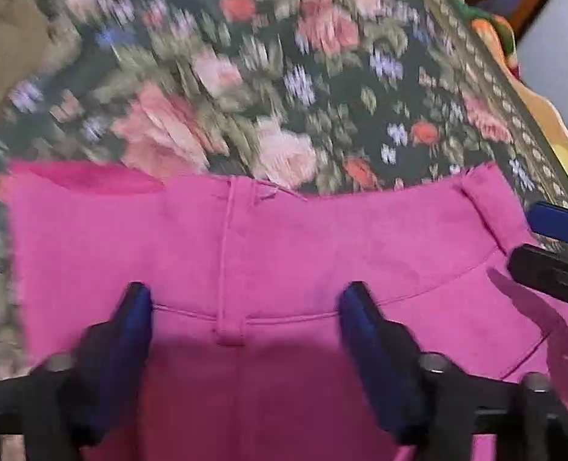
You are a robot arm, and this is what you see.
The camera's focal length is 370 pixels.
Q: Tell me how far into the scene the floral bedspread @ (246,48) sits, measured from the camera. I need it in cm. Return JSON.
A: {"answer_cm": 22.3}
Q: Measured from the camera, is pixel (177,267) farther than pixel (458,269)? Return JSON.
A: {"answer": false}
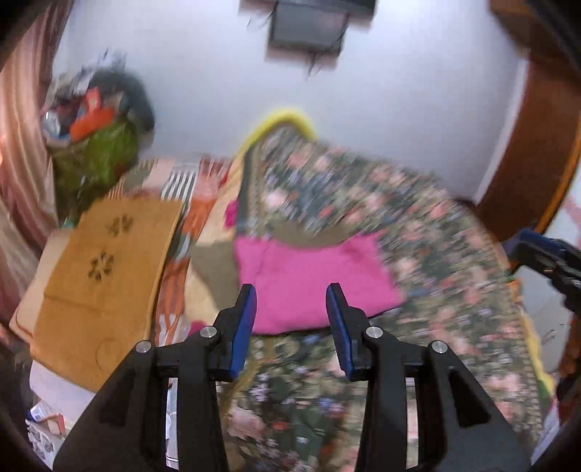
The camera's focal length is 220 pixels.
Q: Tell me how far into the scene the floral bedspread @ (418,224) sits, measured from the camera. I need it in cm. Return JSON.
A: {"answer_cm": 49.8}
Q: Measured from the camera, is pixel (297,201) farther than pixel (161,326)? Return JSON.
A: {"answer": true}
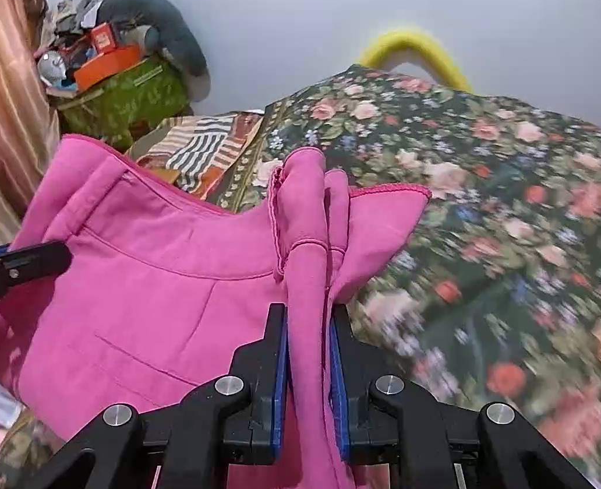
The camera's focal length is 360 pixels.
Q: Tell me how far into the scene the cluttered green box @ (120,92) sits, measured from the camera. I need it in cm. Return JSON.
A: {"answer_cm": 115.8}
Q: Measured from the camera, is the pink pants @ (151,284) farther than pixel (41,62)? Return JSON.
A: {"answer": false}
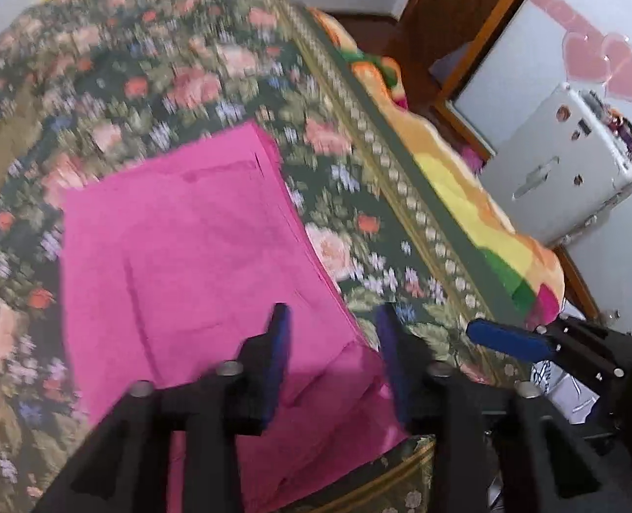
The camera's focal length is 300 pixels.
Q: Tell me how far into the scene the floral bedspread @ (147,68) sits, measured from the camera. I need it in cm. Return JSON.
A: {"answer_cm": 25.3}
Q: Measured from the camera, is pixel (543,137) farther than pixel (566,259)? Return JSON.
A: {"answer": false}
